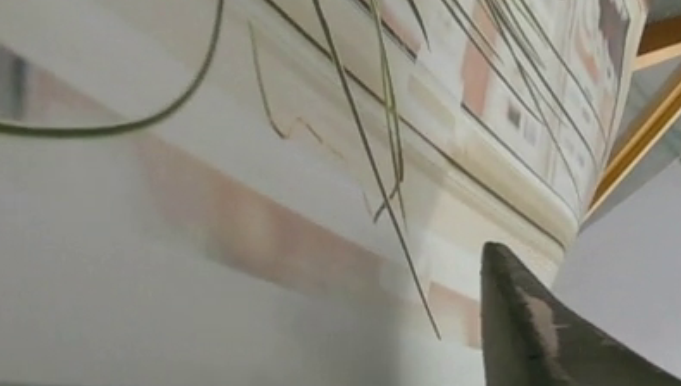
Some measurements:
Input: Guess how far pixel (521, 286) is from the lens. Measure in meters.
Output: 0.114 meters
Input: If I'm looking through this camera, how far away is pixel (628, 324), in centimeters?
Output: 87.3 centimeters
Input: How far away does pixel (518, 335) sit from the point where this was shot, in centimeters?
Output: 9.7 centimeters
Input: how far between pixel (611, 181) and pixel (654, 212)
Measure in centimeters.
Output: 29.2 centimeters
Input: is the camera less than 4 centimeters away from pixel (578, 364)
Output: no
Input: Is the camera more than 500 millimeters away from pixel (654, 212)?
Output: yes
